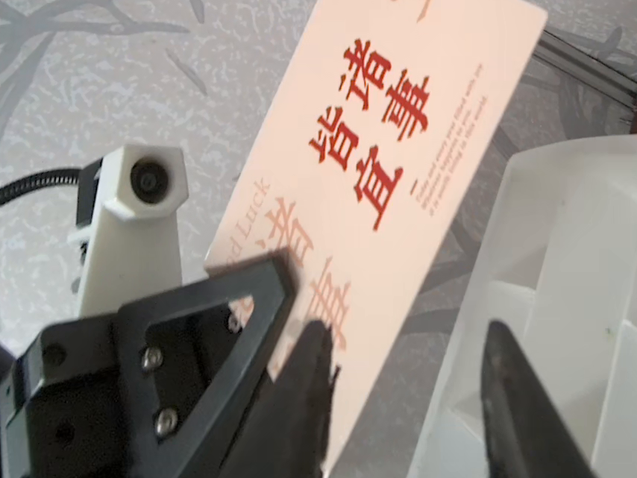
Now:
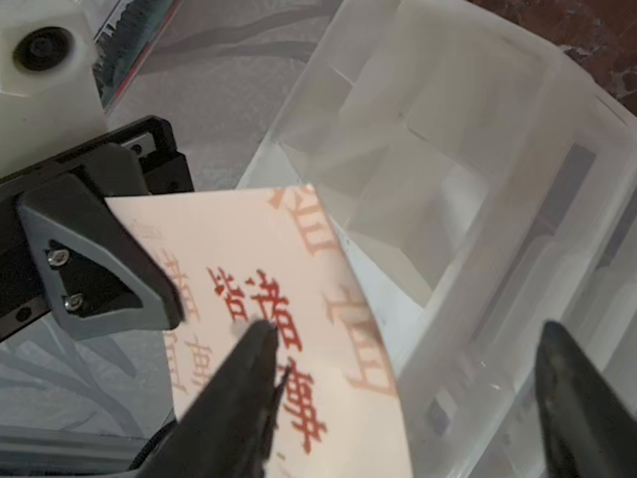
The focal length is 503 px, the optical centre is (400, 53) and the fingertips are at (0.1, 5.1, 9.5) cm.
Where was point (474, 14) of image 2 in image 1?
out of view
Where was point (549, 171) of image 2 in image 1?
out of view
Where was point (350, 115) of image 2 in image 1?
[538, 334]
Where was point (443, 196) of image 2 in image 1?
out of view
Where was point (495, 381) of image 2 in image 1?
out of view
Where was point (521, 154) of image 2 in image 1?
out of view
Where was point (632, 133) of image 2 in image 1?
out of view
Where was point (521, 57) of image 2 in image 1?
out of view
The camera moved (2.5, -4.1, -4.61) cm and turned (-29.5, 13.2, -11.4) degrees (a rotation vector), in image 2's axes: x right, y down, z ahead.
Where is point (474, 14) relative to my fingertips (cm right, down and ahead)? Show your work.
Same point in image 1: out of view, so can't triangulate
Depth ≈ 26.6 cm
Right of the camera ≈ 3.9 cm
Down from the camera ≈ -1.9 cm
Offset = (right, down, depth) − fingertips = (3.9, -1.9, 26.6) − (0.1, 5.1, 9.5) = (3.8, -7.0, 17.1) cm
Between the fingers? no
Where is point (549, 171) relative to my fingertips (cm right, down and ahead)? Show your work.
Same point in image 1: out of view, so can't triangulate
Depth ≈ 25.0 cm
Right of the camera ≈ 7.4 cm
Down from the camera ≈ 5.4 cm
Offset = (right, down, depth) − fingertips = (7.4, 5.4, 25.0) − (0.1, 5.1, 9.5) = (7.3, 0.3, 15.5) cm
Between the fingers? no
